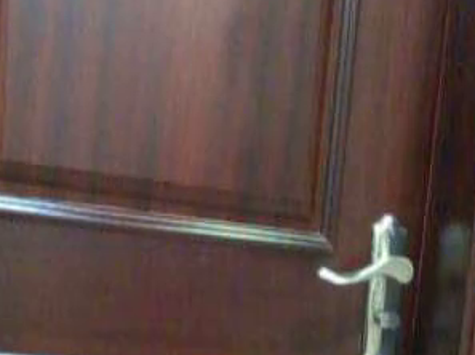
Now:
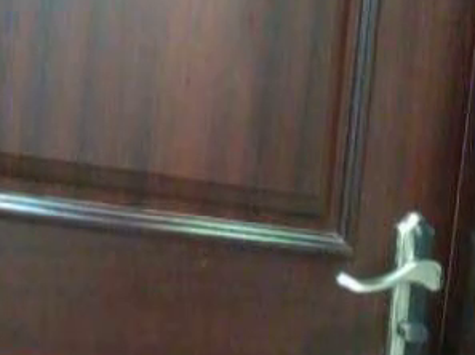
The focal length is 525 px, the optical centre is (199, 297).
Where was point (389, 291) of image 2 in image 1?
[366, 283]
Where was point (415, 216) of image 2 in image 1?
[388, 217]
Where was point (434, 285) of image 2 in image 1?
[405, 278]
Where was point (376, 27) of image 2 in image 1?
[355, 51]
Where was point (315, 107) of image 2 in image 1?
[301, 122]
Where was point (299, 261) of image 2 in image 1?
[287, 258]
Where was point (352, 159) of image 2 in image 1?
[334, 167]
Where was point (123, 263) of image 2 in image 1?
[132, 259]
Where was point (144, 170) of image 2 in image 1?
[151, 178]
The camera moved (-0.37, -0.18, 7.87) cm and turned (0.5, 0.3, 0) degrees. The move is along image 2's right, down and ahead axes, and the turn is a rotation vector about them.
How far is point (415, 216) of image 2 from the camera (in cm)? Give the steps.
Same point in image 1: (388, 217)
Lens distortion: small, but non-square pixels can throw off triangulation
Depth by eye: about 59.2 cm
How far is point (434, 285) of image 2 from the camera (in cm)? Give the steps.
Same point in image 1: (405, 278)
Lens distortion: small
Without the rotation = (405, 278) rotated by (-0.5, -0.3, 0) degrees = (402, 283)
Shift in x = 402 - 434 = -32 px
Pixels from centre = 402 - 199 = 203 px
Depth = (focal length * move right - pixels from centre * move ahead) / shift = (525 * (-0.37) - 203 * 7.87) / (-32) = (-194.25 - 1597.61) / (-32) = -1791.86 / (-32) = 56.0 cm
